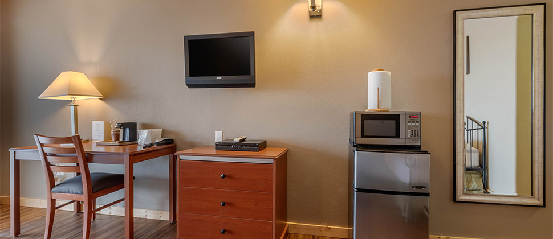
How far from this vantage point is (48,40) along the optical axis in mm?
2846

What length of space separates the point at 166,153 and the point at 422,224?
219 centimetres

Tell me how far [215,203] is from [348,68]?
5.24 feet

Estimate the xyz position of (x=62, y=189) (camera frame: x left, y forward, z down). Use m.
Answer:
(1.73, 2.01, 0.57)

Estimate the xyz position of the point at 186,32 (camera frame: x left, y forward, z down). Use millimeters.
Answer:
(916, 2518, -887)

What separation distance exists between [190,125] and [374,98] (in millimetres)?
1753

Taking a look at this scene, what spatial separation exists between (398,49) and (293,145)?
49.3 inches

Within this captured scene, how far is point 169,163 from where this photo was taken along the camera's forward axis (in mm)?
2486

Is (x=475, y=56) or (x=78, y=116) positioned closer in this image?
(x=475, y=56)

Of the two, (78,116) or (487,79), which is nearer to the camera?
(487,79)

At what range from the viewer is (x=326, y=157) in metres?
2.27

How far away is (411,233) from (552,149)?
140cm

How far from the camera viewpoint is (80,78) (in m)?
2.51

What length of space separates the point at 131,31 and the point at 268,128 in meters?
1.81

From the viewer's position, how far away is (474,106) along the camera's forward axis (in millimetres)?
2023

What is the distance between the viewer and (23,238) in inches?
84.7

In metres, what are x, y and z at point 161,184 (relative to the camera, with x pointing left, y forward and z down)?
(1.21, 2.59, 0.68)

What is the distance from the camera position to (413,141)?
1.77m

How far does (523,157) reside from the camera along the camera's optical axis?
1970 millimetres

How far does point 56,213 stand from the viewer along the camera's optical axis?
8.96 ft
